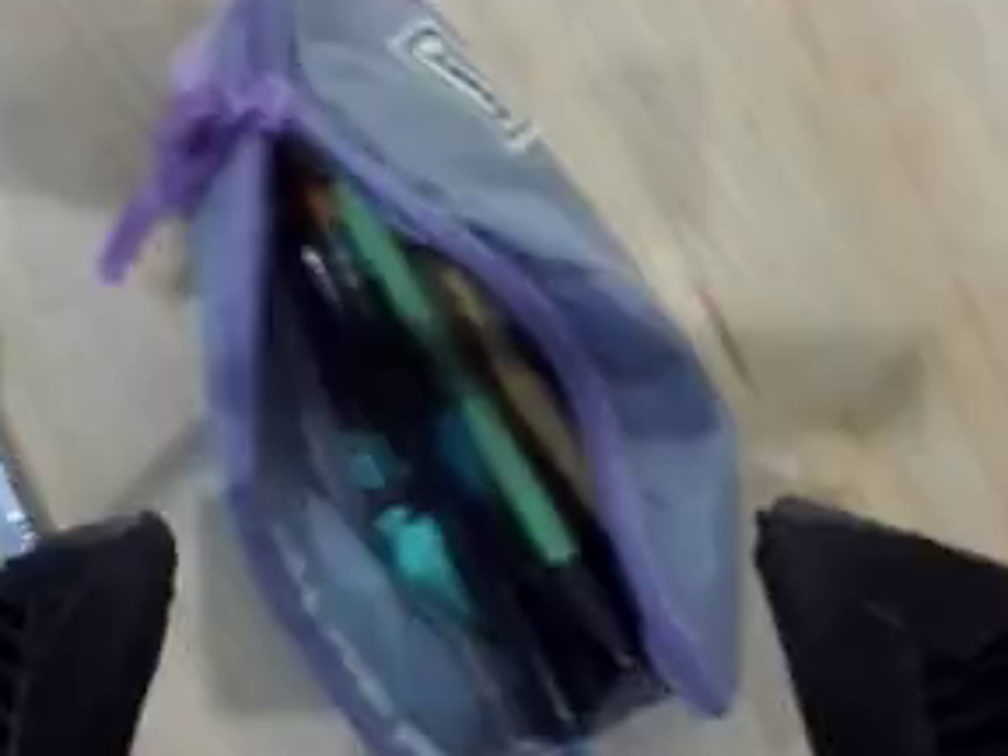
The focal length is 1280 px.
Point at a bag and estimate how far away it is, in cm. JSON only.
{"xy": [327, 78], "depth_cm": 27.6}
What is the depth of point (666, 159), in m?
0.362
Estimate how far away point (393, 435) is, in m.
0.328
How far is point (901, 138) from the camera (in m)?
0.362
